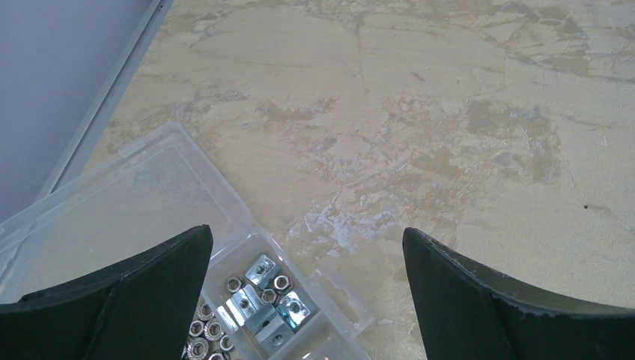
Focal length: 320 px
In camera coordinates, the point at (x=117, y=173) has a depth of 10.3 in.
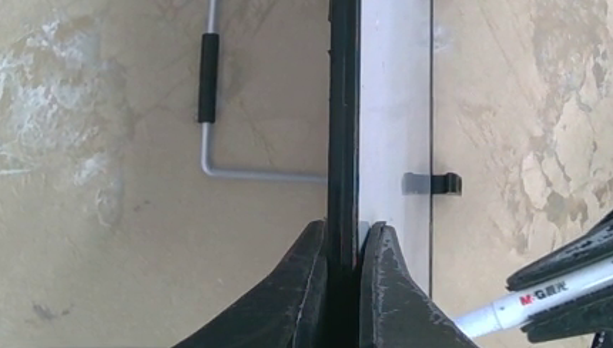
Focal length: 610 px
In camera coordinates, the point at (x=0, y=216) has a depth of 13.0 in.
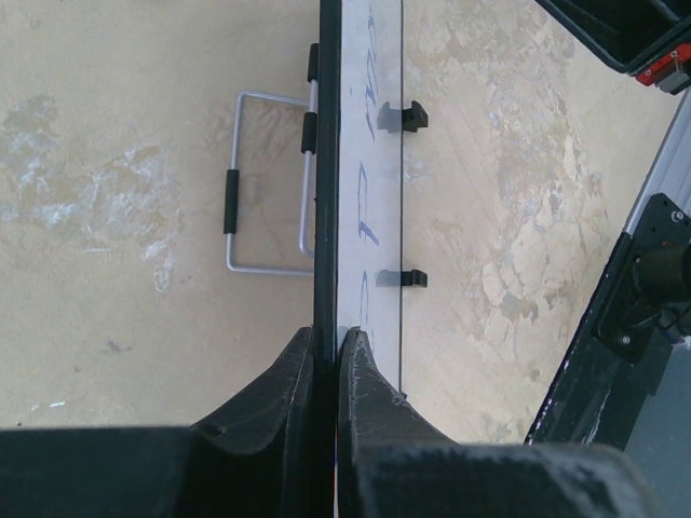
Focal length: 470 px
In camera coordinates, the point at (x=190, y=193) has a depth of 14.8 in.
